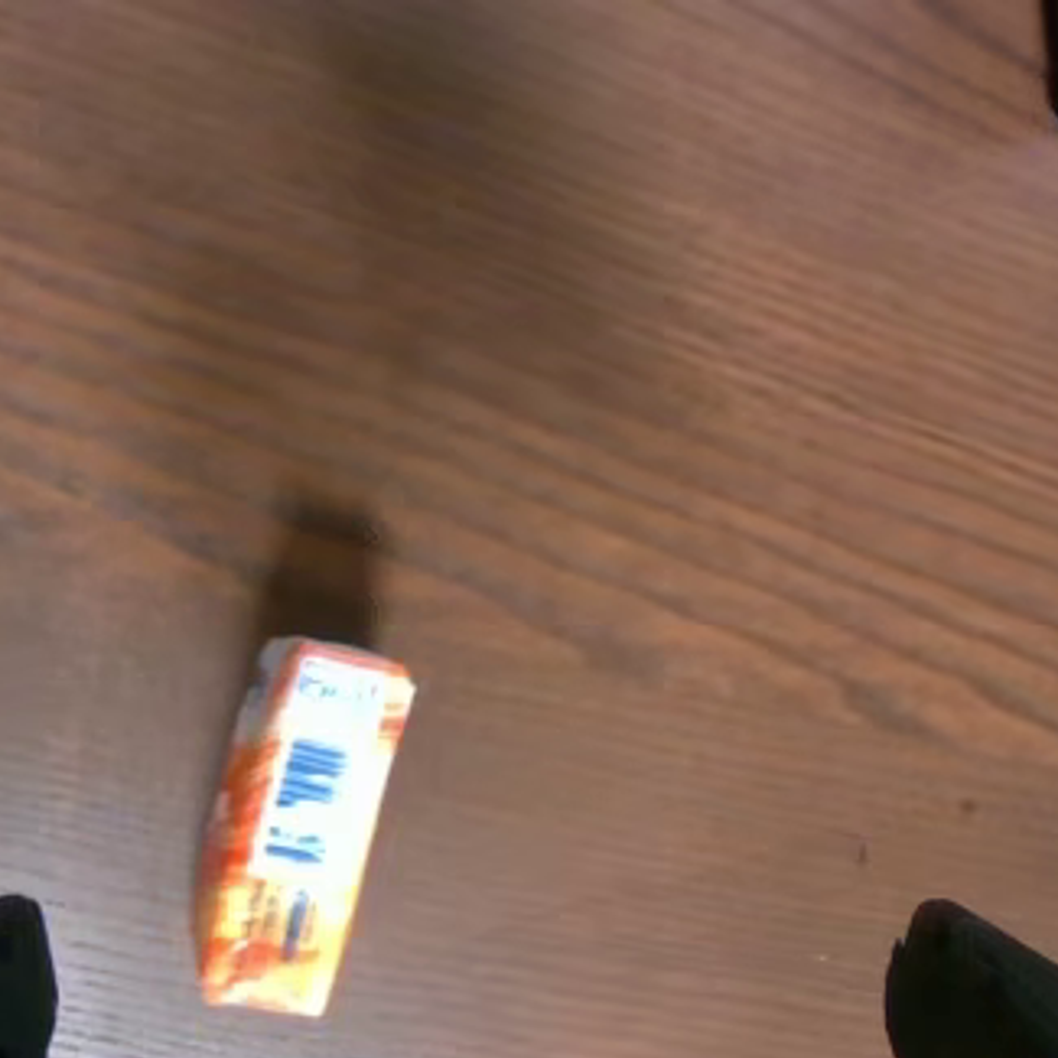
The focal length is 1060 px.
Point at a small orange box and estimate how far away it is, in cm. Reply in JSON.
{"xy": [330, 701], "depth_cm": 21.8}
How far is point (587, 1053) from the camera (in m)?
0.283
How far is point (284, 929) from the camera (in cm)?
21.4
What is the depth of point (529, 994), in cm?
27.9
